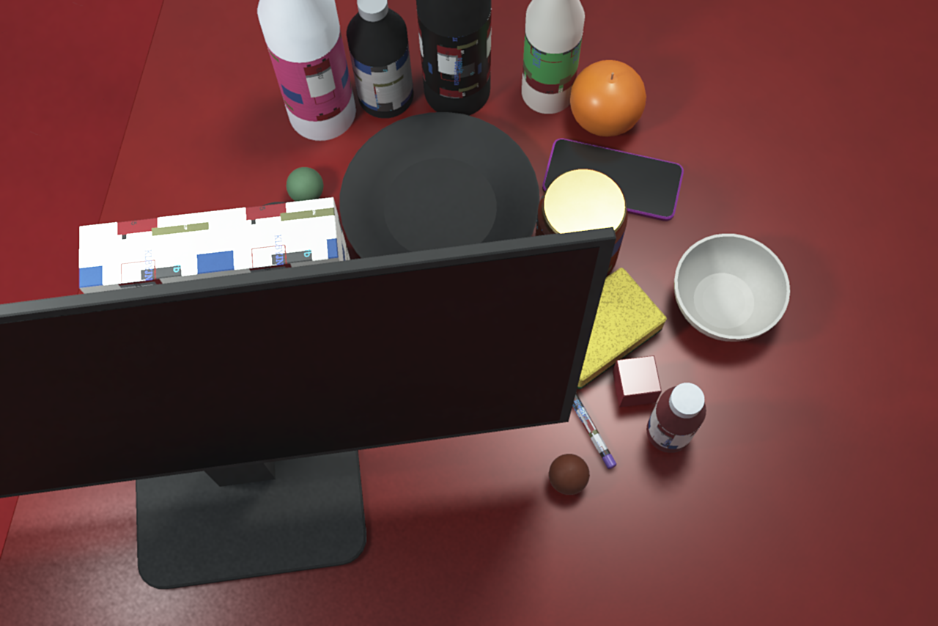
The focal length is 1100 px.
[INFO] dist pixel [443, 0] to the bowl at [731, 287]: 42 centimeters
[INFO] dist the plate at [437, 187] to the block at [637, 381]: 31 centimeters
[INFO] dist pixel [842, 548] to the phone at [630, 171]: 45 centimeters
[INFO] dist pixel [555, 41] to pixel [620, 102]: 10 centimeters
[INFO] dist pixel [294, 526] to pixel [533, 224]: 40 centimeters
[INFO] the phone at [630, 171] depth: 120 centimeters
[INFO] depth at pixel [533, 224]: 116 centimeters
